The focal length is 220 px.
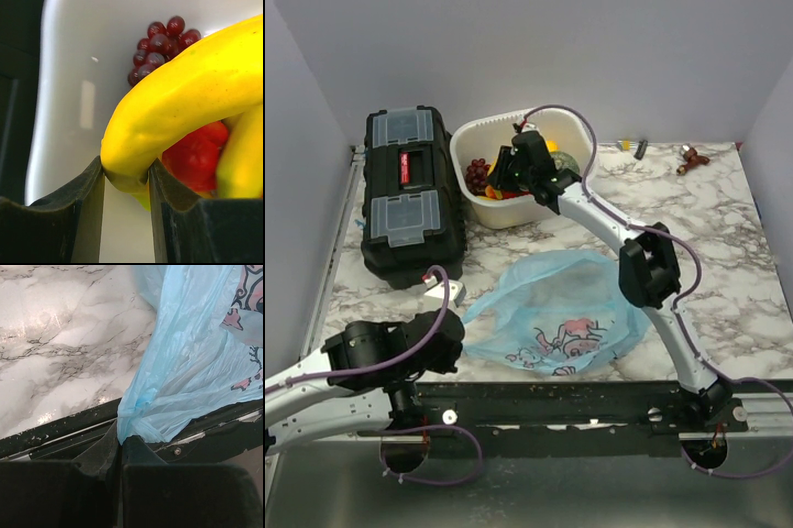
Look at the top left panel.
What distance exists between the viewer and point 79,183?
0.313 feet

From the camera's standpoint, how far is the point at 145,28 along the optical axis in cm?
22.0

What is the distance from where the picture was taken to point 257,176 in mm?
131

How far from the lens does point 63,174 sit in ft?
0.615

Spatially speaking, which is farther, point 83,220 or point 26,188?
point 26,188

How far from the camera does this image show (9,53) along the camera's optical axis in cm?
17.2

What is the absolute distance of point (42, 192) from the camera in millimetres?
169

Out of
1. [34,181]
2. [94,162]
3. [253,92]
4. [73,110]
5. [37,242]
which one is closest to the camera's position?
[37,242]

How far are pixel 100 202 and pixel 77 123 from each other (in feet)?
0.317

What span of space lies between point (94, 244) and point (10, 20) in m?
0.177

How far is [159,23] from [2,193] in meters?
0.210

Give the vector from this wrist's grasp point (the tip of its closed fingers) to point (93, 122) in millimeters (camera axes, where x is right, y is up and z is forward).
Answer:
(-37, 29, 67)

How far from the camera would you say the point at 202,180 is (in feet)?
0.490

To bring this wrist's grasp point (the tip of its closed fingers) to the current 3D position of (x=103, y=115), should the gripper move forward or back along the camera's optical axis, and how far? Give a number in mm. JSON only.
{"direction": "forward", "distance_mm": 79}

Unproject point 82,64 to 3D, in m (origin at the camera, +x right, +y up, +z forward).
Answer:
(-0.044, 0.062, 0.198)

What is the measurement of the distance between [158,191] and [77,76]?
5.54 inches

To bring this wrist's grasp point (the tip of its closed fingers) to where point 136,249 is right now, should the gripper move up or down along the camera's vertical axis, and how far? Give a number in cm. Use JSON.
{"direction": "down", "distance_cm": 9.1}

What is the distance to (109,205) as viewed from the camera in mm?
212

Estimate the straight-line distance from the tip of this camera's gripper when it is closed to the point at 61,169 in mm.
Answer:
70

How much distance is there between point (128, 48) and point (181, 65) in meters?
0.157

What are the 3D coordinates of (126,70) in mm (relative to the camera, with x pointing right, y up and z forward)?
(-5, 69, 242)

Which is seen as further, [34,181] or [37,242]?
[34,181]

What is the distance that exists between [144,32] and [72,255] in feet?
0.698

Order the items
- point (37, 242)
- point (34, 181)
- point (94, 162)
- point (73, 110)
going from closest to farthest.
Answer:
point (37, 242) < point (94, 162) < point (34, 181) < point (73, 110)

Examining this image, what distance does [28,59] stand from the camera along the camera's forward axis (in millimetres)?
183

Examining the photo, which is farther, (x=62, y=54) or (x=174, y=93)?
(x=62, y=54)

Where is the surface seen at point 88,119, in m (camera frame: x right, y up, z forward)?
(-0.041, 0.012, 0.212)
